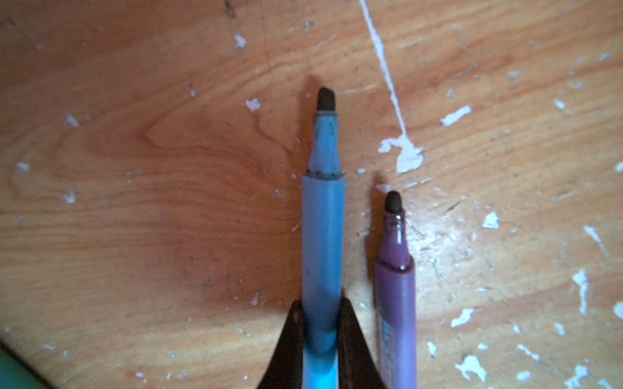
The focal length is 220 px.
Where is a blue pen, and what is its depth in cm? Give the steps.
Pixel: (323, 180)
Edges: (302, 237), (343, 239)
Apparent span = √((343 − 302)² + (239 − 237)²) = 41 px
Physical span ≈ 1.4 cm
Distance from the camera = focal length × physical span ÷ apparent span = 220 × 1.4 ÷ 41 = 7.5 cm
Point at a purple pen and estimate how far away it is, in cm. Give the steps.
Pixel: (394, 272)
Edges: (376, 290), (414, 289)
Apparent span = √((414 − 376)² + (290 − 289)²) = 38 px
Physical span ≈ 1.4 cm
Distance from the camera = focal length × physical span ÷ apparent span = 220 × 1.4 ÷ 38 = 8.1 cm
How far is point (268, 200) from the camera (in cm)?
8.5
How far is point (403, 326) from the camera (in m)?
0.085
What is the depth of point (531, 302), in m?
0.098
